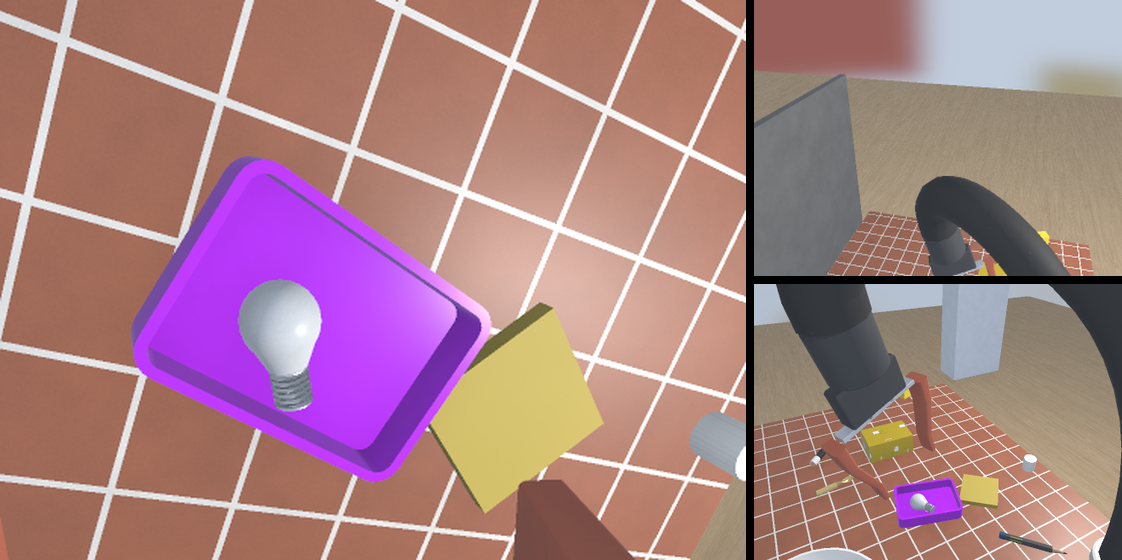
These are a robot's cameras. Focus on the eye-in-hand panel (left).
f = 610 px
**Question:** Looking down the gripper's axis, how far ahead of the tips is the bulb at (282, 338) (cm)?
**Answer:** 8.8

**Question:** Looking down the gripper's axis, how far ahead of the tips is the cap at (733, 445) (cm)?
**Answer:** 16.7

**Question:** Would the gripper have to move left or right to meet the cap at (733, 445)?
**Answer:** right

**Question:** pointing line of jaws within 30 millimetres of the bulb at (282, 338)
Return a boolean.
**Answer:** True

